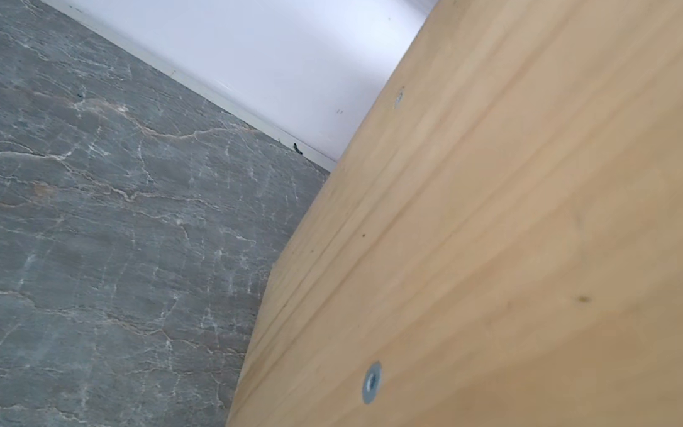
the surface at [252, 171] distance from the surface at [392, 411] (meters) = 0.343
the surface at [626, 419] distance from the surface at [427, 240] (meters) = 0.073
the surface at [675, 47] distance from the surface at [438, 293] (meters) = 0.065
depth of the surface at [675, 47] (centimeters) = 5.6
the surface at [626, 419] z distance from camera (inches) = 1.7
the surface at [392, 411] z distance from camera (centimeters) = 9.8
